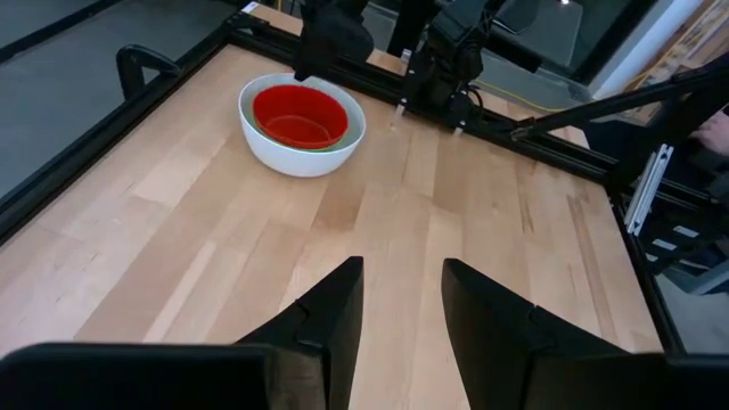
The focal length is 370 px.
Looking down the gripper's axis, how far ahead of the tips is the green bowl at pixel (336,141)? Around 14.7 in.
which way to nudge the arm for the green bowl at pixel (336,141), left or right Left.
